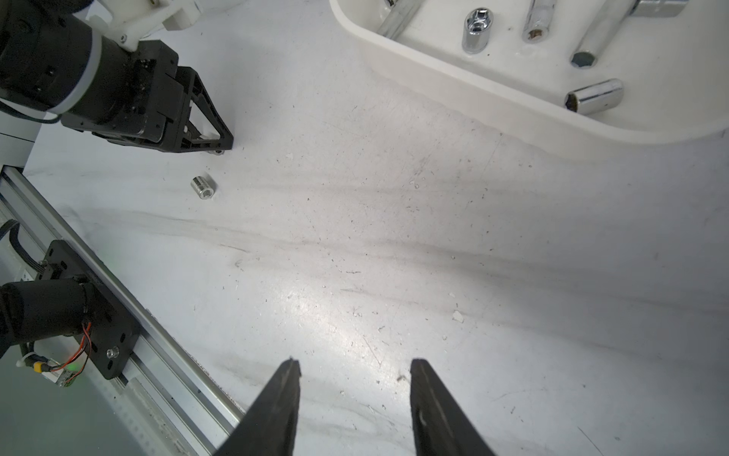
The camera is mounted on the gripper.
the spot at <471, 315> range from camera: 19.5 centimeters
the spot at <294, 333> z distance from camera: 24.0 centimeters
dist the spot at <294, 333> to the spot at <321, 18>: 29.3 centimeters
the spot at <227, 314>–the spot at <277, 420> distance: 22.8 centimeters
the spot at <625, 438> camera depth: 16.2 centimeters
